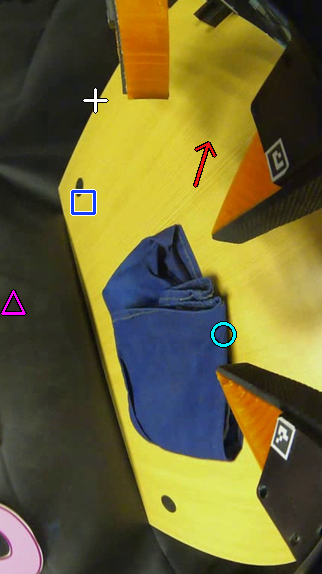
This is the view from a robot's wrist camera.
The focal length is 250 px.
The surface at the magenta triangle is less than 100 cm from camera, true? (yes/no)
yes
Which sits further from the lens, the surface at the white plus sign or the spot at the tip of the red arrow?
the surface at the white plus sign
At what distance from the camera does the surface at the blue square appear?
54.7 cm
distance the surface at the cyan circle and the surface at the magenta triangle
48.0 cm
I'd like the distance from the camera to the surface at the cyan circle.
28.3 cm
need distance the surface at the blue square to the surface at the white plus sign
35.8 cm
